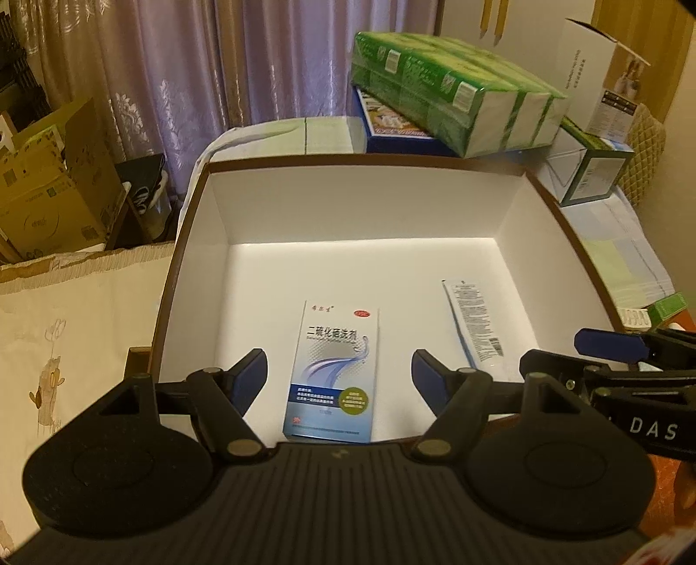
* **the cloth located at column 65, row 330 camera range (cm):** 57.1
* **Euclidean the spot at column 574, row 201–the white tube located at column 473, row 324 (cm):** 36.7
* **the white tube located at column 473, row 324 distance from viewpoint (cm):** 30.5
